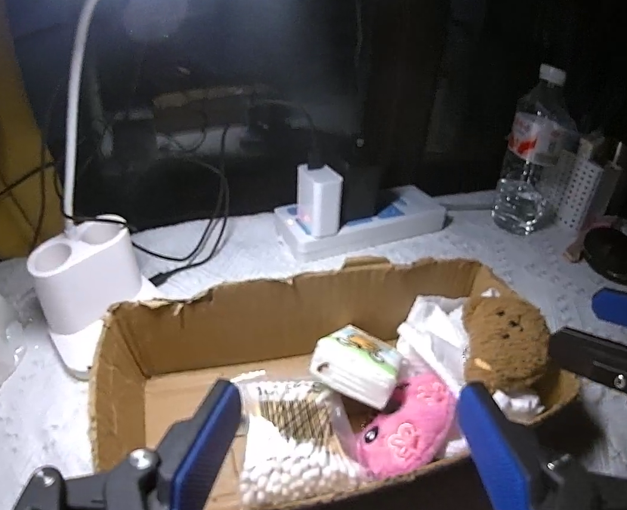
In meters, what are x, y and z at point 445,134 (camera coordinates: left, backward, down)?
(-0.191, -0.499, -0.183)

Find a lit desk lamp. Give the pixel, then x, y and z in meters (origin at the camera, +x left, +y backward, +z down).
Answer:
[81,291], at (0.178, -0.238, 0.022)

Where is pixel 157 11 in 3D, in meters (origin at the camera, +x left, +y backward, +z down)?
(0.151, -0.267, -0.234)

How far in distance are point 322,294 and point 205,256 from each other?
6.63 inches

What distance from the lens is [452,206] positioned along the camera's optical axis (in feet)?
1.545

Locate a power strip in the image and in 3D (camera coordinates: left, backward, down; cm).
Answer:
[361,225], at (-4.9, -37.1, -3.1)

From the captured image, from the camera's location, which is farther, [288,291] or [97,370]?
[288,291]

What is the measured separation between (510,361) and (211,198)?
0.332 m

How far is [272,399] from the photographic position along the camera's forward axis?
0.187 m

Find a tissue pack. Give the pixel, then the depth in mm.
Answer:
(358, 365), 188 mm

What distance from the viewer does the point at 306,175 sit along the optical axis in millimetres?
334

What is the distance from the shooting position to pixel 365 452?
17.5 cm

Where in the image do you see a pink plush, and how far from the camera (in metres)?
[409, 428], 0.173 metres

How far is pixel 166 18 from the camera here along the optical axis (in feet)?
0.899

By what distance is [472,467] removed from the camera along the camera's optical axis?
18.6 cm

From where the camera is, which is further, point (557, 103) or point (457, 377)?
point (557, 103)

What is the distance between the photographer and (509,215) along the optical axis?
427 millimetres

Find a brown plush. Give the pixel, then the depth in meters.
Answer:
[507, 341], 0.186 meters

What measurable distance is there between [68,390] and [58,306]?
63 mm

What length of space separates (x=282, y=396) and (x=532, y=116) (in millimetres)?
401

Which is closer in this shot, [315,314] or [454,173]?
[315,314]

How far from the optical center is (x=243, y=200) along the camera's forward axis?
0.405 m

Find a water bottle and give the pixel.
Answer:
(534, 159)
